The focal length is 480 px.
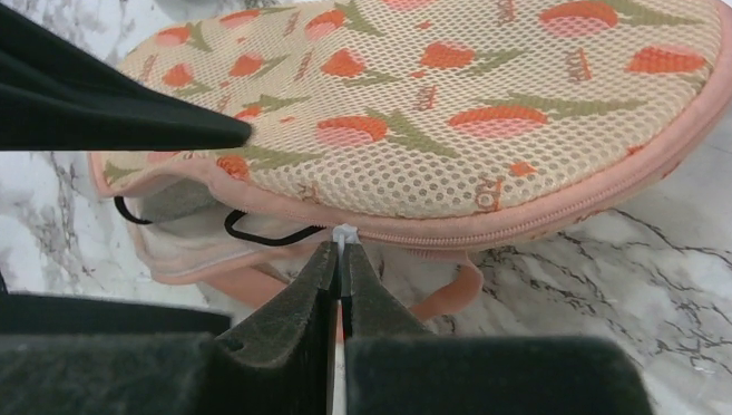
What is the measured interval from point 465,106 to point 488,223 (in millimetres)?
49

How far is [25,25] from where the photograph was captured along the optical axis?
4.51 inches

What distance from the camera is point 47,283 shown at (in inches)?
14.28

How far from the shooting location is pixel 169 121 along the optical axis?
11.4 cm

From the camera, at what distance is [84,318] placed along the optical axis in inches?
5.32

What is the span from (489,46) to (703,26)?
0.231 feet

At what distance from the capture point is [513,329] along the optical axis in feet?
0.730

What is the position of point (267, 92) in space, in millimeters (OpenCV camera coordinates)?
(-45, -53, 220)

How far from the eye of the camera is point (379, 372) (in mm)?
33

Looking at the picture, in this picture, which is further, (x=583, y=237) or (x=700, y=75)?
(x=583, y=237)

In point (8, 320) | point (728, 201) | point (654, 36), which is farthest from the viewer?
point (728, 201)

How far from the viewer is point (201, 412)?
0.103 ft

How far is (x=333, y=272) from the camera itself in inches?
4.62

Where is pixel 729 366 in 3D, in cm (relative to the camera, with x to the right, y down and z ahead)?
(14.0, 6.1, 18.8)

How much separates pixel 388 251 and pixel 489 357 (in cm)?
22.3

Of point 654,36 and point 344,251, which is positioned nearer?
point 344,251

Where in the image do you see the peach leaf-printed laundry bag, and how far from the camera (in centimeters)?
[445,100], 17.1 centimeters

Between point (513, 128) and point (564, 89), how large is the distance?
2.5cm
